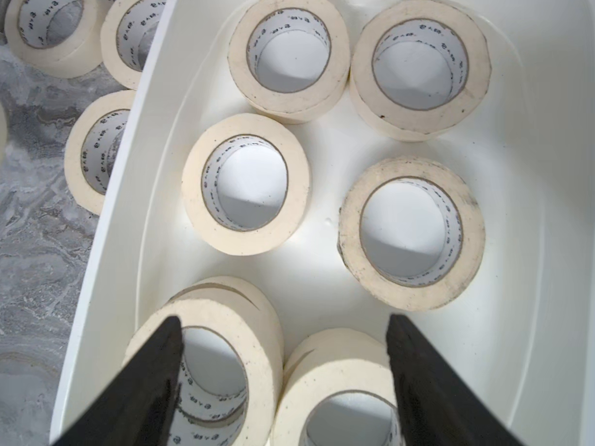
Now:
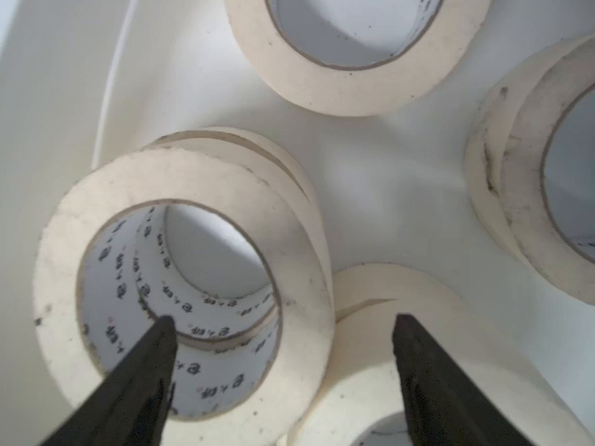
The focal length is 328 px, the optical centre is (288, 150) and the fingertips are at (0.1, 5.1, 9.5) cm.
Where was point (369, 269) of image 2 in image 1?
[311, 337]
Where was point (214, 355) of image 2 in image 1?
[227, 427]
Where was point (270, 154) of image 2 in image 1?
[229, 287]
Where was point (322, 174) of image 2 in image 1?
[267, 286]
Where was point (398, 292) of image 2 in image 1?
[319, 342]
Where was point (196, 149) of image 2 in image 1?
[186, 298]
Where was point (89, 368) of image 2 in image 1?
out of view
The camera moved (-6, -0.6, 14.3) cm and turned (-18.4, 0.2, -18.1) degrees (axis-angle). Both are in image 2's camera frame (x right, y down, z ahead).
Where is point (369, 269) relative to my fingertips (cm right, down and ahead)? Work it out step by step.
Same point in image 1: (311, 337)
Lens distortion: small
Corrected for the turn = (311, 337) rotated by (18.4, -0.2, 18.1) degrees = (270, 215)
Shift in x = 270 - 369 = -99 px
Pixels from centre = 270 - 288 = -18 px
Depth = (focal length * move right - pixels from centre * move ahead) / shift = (328 * (-6) - (-18) * 14.3) / (-99) = (-1968 - (-257.4)) / (-99) = -1710.6 / (-99) = 17.3 cm
Right of the camera: about 4.3 cm
Down from the camera: about 5.9 cm
Offset = (right, down, depth) - fingertips = (4.3, 5.9, 17.3) - (0.1, 5.1, 9.5) = (4.2, 0.8, 7.8) cm
If I closed now, would that point be between the fingertips? no
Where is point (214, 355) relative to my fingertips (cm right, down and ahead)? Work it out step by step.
Same point in image 1: (227, 427)
Lens distortion: small, but non-square pixels can throw off triangulation
Estimated depth: about 15.1 cm
Right of the camera: about -3.4 cm
Down from the camera: about 8.9 cm
Offset = (right, down, depth) - fingertips = (-3.4, 8.9, 15.1) - (0.1, 5.1, 9.5) = (-3.5, 3.8, 5.6) cm
If I closed now, would that point be between the fingertips? no
